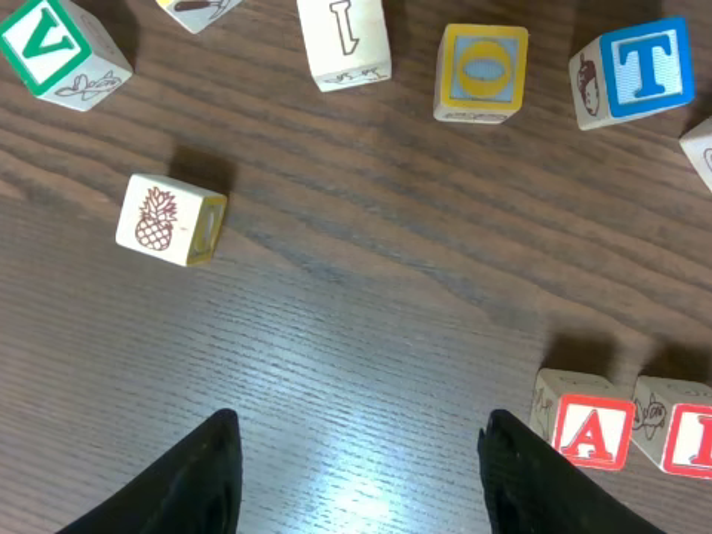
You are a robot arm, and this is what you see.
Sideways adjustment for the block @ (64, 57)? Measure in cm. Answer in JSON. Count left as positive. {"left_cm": 11.1}
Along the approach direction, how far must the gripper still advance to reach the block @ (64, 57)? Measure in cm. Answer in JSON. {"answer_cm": 12.7}
